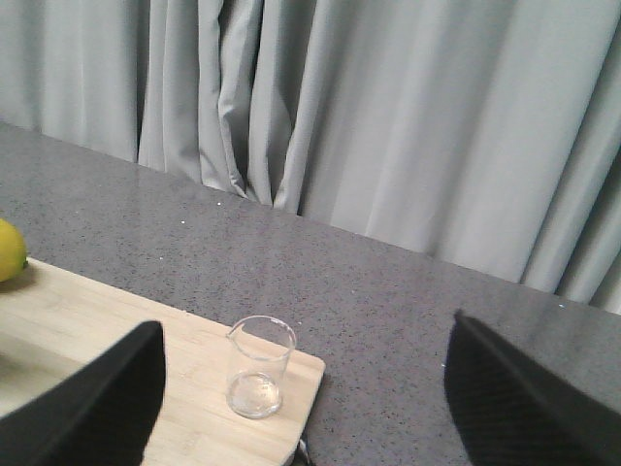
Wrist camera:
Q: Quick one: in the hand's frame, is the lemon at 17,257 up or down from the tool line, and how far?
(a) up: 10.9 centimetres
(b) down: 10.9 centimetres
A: (b)
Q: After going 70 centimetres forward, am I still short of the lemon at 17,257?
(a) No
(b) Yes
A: (a)
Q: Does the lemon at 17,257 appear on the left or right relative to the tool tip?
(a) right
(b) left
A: (b)
